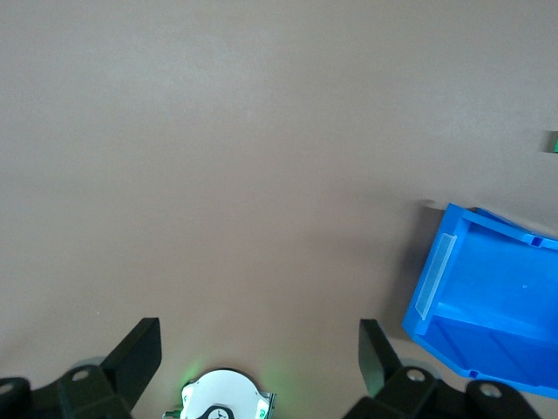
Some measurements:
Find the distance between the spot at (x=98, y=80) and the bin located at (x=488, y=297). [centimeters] 81.2 centimetres
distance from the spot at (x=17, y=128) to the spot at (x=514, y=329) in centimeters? 100.8 centimetres
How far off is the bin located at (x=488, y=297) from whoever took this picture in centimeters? 63.1 centimetres
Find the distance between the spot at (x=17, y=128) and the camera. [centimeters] 61.7 centimetres
